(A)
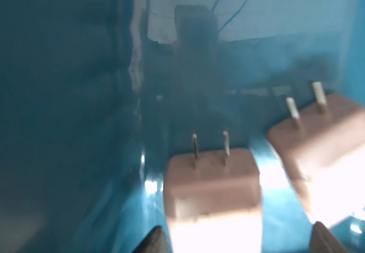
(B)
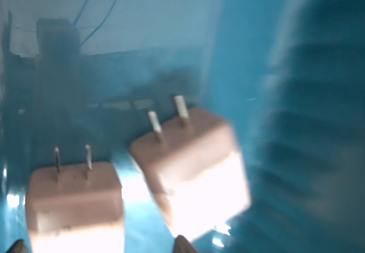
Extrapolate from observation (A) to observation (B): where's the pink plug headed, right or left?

left

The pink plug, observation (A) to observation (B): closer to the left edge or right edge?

left edge

